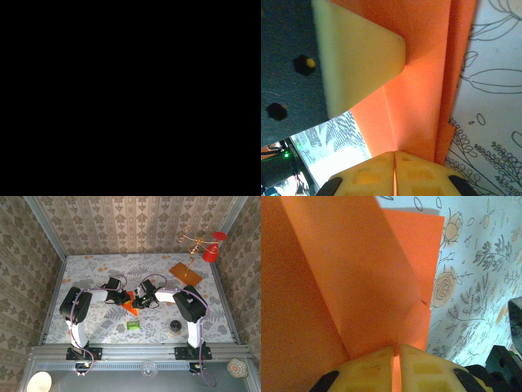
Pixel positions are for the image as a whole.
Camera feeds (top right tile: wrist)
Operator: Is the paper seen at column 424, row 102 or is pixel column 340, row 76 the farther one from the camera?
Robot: The paper seen at column 424, row 102 is the more distant one.
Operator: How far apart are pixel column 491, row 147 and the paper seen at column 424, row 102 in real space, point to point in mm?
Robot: approx 31 millimeters
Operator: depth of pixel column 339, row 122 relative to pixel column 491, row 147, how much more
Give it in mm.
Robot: Around 92 millimeters, I think.
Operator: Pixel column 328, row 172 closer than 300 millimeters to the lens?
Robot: Yep
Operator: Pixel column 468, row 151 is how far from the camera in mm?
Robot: Around 66 millimeters.
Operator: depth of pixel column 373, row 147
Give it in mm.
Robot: Depth: 115 millimeters.
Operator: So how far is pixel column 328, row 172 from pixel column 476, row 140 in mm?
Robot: Just about 220 millimeters.
